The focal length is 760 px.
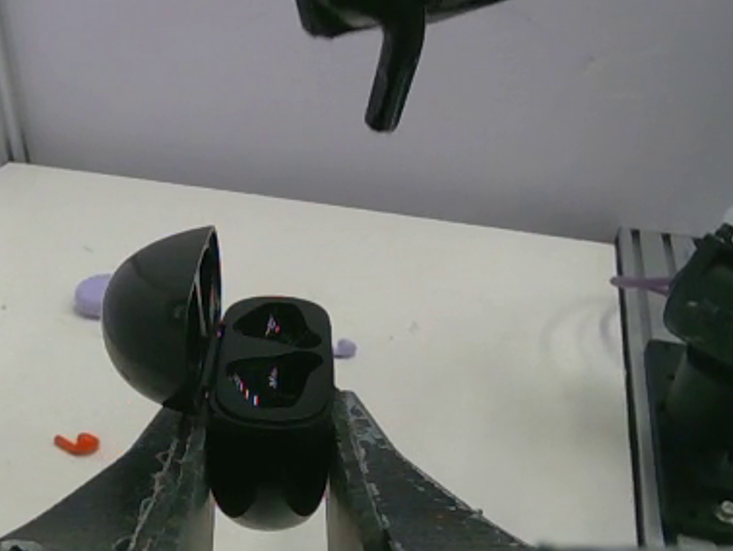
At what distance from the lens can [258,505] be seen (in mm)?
125

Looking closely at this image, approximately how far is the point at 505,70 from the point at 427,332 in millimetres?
292

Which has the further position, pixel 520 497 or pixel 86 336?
pixel 86 336

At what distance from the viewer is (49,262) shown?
27.66 inches

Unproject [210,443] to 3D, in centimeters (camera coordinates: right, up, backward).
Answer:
(-2.6, -2.7, -12.1)

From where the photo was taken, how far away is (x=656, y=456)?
1.755ft

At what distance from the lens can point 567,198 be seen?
2.711ft

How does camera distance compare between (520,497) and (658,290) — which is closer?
(520,497)

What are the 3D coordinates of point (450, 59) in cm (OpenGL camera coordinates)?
(8.1, 21.3, -78.1)

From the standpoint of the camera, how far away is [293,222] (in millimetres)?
798

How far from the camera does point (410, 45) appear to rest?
12.0cm

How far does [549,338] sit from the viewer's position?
64.9 centimetres

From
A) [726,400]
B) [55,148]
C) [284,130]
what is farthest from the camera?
[55,148]

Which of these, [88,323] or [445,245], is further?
[445,245]

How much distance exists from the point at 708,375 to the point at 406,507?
0.476 metres

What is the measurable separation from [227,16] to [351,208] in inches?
9.47

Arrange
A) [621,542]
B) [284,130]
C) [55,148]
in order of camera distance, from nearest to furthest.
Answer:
[621,542] < [284,130] < [55,148]

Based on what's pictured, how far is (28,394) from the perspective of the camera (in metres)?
0.541

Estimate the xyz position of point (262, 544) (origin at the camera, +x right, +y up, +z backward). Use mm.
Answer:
(-62, -162, -446)

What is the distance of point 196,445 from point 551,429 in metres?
0.479

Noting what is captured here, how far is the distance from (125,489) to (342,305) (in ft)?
1.907

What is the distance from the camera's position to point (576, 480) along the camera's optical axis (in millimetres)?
513

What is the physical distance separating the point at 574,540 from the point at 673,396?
0.444ft
